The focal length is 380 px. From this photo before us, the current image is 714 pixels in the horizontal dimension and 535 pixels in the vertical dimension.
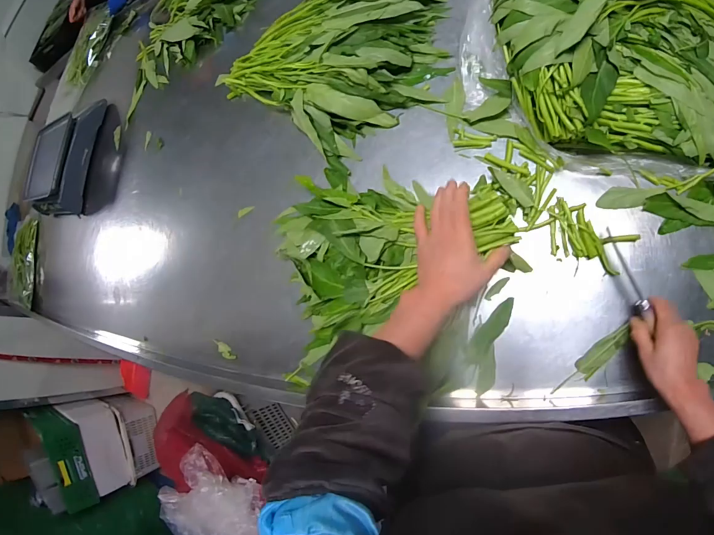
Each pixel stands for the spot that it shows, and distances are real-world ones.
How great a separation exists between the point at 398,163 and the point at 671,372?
1.543 feet

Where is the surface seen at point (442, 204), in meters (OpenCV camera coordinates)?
(0.105, -0.078, 0.458)

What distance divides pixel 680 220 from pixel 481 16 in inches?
17.86

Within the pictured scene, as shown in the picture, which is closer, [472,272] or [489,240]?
[472,272]

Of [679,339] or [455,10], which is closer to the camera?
[679,339]

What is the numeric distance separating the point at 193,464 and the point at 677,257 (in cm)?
126.3

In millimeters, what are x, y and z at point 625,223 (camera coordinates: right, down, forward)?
(363, -57, 428)

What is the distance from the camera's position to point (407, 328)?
0.40 meters

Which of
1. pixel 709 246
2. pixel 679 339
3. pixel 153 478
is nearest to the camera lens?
pixel 679 339

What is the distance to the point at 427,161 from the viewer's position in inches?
21.40

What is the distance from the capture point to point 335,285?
52.3 centimetres

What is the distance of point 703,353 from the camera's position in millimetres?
382

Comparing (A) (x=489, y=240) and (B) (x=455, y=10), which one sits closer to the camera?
(A) (x=489, y=240)

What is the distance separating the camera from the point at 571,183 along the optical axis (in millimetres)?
464

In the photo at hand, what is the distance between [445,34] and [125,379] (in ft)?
6.26

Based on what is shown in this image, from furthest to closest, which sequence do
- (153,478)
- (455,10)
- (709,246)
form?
(153,478) → (455,10) → (709,246)

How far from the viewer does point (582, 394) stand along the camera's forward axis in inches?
17.28

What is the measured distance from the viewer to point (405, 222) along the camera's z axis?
50.9cm

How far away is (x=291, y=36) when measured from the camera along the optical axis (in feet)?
2.01

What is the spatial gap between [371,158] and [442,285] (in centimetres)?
25.9

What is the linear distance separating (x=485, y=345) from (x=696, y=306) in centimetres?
33.0

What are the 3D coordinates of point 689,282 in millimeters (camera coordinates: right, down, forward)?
(468, 32, 395)

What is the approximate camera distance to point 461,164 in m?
0.52
